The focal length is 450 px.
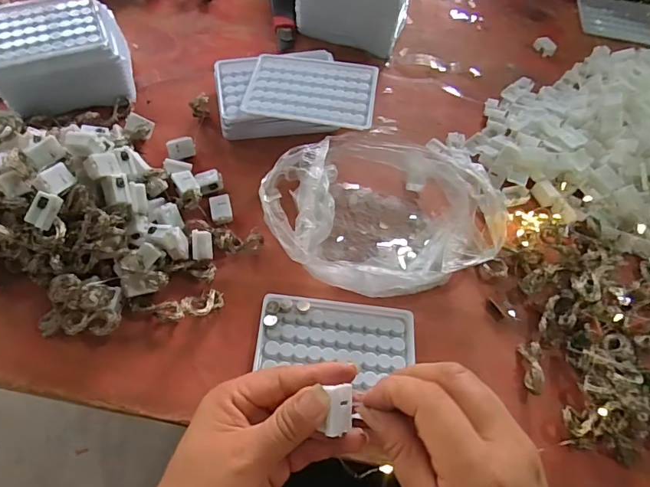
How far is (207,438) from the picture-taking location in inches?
9.70

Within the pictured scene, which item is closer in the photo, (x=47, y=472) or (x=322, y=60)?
(x=322, y=60)

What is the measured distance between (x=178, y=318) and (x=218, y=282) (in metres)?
0.05

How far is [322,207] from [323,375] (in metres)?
0.17

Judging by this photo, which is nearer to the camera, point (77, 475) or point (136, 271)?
point (136, 271)

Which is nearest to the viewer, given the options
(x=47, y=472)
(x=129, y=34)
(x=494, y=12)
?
(x=129, y=34)

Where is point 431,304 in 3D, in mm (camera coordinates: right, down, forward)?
(98, 56, 424)

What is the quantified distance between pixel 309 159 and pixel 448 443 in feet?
0.90

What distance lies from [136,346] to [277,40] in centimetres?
42.1

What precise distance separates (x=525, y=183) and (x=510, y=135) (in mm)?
66

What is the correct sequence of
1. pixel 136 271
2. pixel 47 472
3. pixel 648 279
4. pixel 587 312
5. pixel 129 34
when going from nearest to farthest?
1. pixel 136 271
2. pixel 587 312
3. pixel 648 279
4. pixel 129 34
5. pixel 47 472

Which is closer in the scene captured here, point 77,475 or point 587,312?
point 587,312

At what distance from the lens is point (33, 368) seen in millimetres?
344

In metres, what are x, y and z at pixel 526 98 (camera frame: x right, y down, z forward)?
(0.245, -0.177, 0.565)

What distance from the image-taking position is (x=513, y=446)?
0.21 meters

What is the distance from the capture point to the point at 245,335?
1.247ft

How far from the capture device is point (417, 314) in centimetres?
41.9

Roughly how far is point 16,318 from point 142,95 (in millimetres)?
278

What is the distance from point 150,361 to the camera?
1.183 feet

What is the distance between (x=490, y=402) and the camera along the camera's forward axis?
225mm

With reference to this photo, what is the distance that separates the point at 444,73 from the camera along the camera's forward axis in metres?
0.59

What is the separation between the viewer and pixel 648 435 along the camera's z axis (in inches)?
14.73

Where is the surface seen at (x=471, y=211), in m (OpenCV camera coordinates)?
(0.136, -0.030, 0.432)
